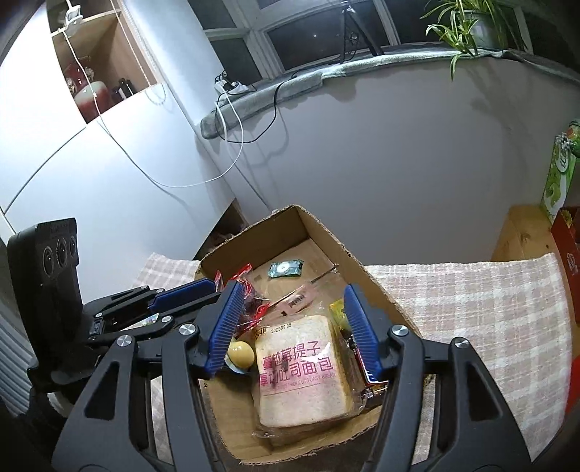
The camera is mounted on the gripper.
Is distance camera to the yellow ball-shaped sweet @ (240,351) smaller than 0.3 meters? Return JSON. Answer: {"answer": true}
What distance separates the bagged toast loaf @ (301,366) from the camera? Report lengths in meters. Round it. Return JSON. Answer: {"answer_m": 0.16}
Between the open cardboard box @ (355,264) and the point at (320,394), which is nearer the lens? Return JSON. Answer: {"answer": "point at (320,394)"}
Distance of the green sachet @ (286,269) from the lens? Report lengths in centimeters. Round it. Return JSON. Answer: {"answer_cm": 29}
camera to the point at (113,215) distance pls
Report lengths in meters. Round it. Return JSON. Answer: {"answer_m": 0.43}
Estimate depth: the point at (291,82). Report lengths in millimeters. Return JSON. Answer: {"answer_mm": 456}
